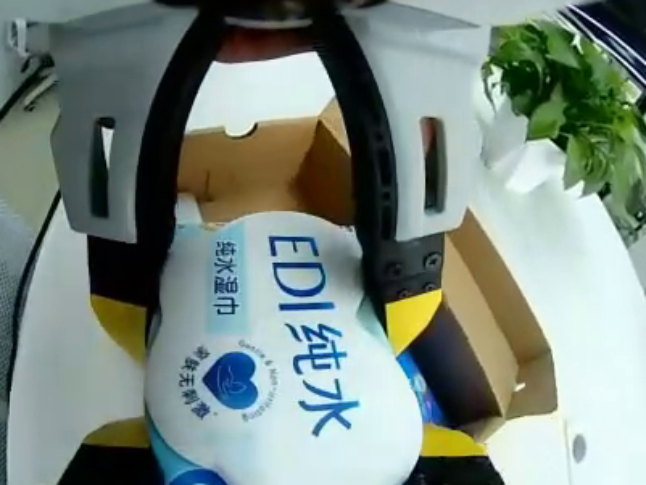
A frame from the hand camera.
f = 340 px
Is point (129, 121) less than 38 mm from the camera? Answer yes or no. no
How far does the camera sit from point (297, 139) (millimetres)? 295
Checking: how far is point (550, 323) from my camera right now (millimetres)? 384
